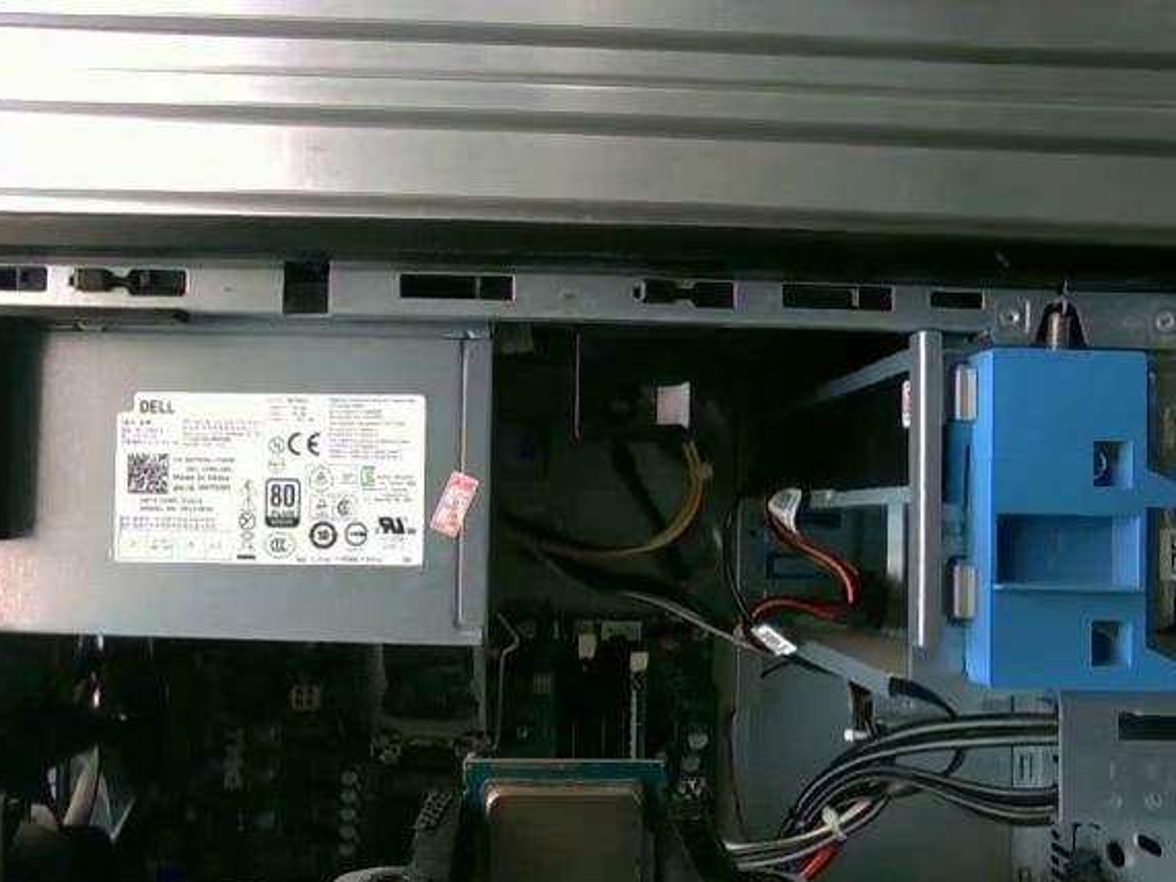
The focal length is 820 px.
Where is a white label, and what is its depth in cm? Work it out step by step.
Location: (225, 479)
Endpoints: (116, 476), (423, 481)
Size in pixels = √((423 - 116)² + (481 - 476)²) = 307 px
Real size ≈ 7.7 cm
Depth = focal length · real size / size in pixels = 820 · 7.7 / 307 = 20.6 cm
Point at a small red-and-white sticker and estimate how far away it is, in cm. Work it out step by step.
Location: (450, 514)
Endpoints: (443, 532), (465, 476)
Size in pixels = √((465 - 443)² + (532 - 476)²) = 60 px
Real size ≈ 1.5 cm
Depth = focal length · real size / size in pixels = 820 · 1.5 / 60 = 20.5 cm
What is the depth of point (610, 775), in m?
0.15
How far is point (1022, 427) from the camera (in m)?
0.19
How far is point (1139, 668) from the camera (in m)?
0.19
